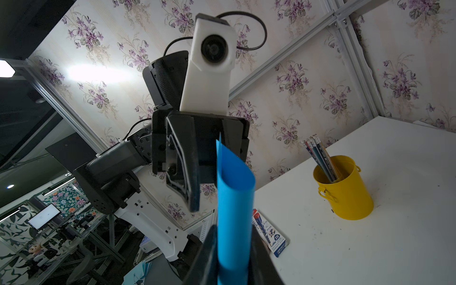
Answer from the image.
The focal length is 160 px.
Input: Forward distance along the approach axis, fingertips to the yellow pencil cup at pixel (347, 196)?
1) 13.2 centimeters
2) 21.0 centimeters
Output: 2
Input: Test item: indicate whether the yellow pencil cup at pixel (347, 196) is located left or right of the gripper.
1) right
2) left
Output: 1
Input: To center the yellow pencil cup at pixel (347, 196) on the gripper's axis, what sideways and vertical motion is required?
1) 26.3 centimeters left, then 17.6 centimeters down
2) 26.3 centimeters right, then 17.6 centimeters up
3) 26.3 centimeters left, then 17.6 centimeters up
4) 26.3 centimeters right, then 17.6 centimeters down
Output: 4
